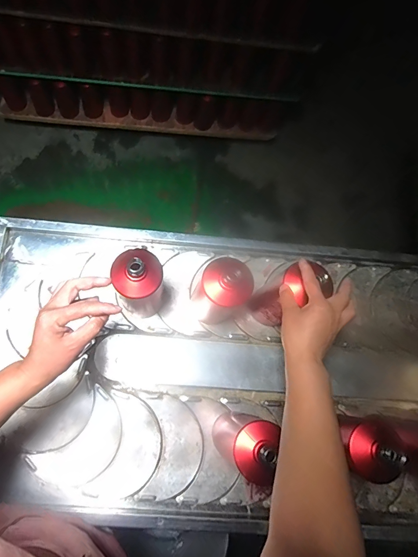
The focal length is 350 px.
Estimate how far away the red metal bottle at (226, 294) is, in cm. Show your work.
Opposite edges: (220, 256), (220, 322)
Physical span: about 11.8 cm
Span in the image = 322 - 256 = 66 px
Distance from the camera = focal length * physical span / span in the image = 350 * 11.8 / 66 = 62.6 cm
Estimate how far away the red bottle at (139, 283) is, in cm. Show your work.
Opposite edges: (139, 248), (140, 317)
Physical span: about 12.1 cm
Span in the image = sqrt((140 - 139)^2 + (317 - 248)^2) = 69 px
Distance from the camera = focal length * physical span / span in the image = 350 * 12.1 / 69 = 61.4 cm
